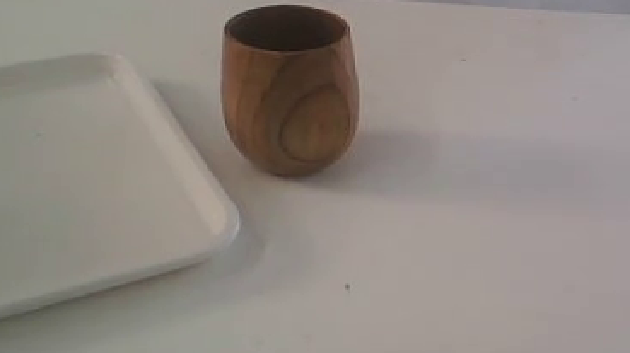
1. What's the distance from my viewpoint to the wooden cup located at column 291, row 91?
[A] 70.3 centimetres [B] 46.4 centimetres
B
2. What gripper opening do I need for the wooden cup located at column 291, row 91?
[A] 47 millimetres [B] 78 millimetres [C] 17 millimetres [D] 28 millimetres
B
